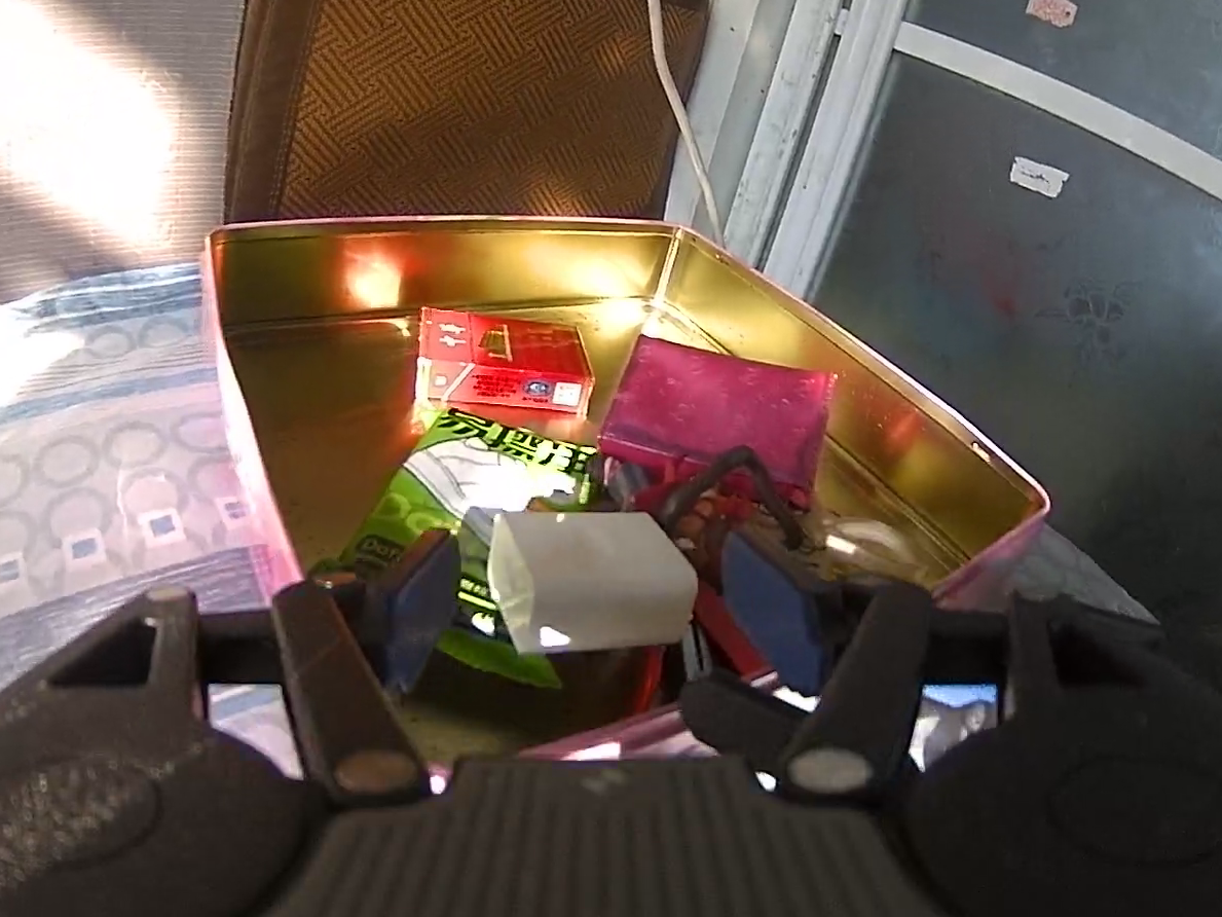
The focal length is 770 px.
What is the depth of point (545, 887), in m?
0.046
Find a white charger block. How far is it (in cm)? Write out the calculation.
Location: (576, 580)
Opposite edges: (490, 584), (696, 575)
Span in the image = sqrt((696 - 490)**2 + (584 - 575)**2) = 206 px
True span ~ 6.2 cm
Distance = focal length * true span / span in the image = 770 * 6.2 / 206 = 23.2 cm
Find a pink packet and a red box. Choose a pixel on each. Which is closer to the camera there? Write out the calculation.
Pink packet: pixel (684, 403), depth ~ 34.5 cm
Red box: pixel (495, 361), depth ~ 38.3 cm
Compare the depths: 34.5 < 38.3
Closer: pink packet
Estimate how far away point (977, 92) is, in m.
0.463
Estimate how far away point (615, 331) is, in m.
0.499
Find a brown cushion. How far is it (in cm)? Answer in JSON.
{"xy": [439, 54], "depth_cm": 41.7}
